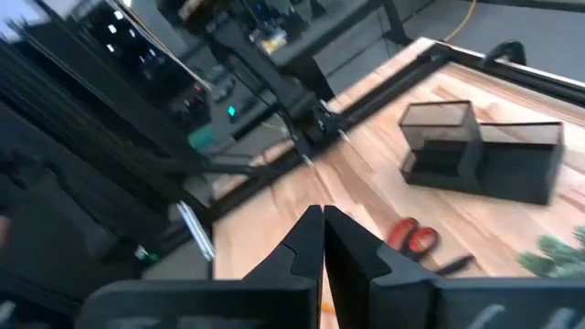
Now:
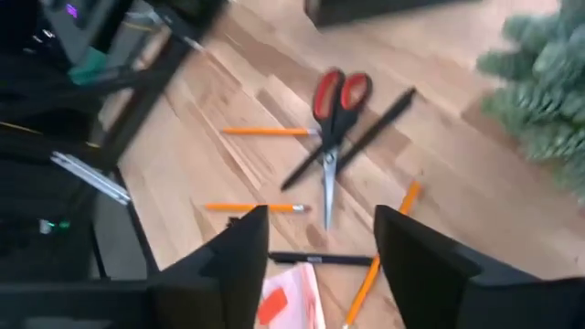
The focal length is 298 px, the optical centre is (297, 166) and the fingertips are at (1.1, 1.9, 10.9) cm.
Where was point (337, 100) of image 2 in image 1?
[407, 241]
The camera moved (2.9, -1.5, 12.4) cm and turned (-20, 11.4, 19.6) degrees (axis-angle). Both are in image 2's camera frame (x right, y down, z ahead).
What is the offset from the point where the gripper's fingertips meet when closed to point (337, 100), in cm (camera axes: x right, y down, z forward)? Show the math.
Match in image 1: (407, 241)
Lens distortion: small
Corrected for the turn = (407, 241) rotated by (20, -11.4, -19.6) degrees = (344, 107)
Parallax in x = 344 - 337 = 7 px, too small to triangulate
Depth by eye ~ 35.1 cm
Right of the camera = (x - centre x) * depth / focal length = (337 - 297) * 35.1 / 298 = 4.7 cm
Down from the camera = (y - centre y) * depth / focal length = (100 - 166) * 35.1 / 298 = -7.8 cm
From the fingertips = (right, down, depth) - fingertips = (4.7, -7.8, 35.1) - (1.1, 1.9, 10.9) = (3.6, -9.7, 24.2) cm
Is that point where the fingertips would close? no
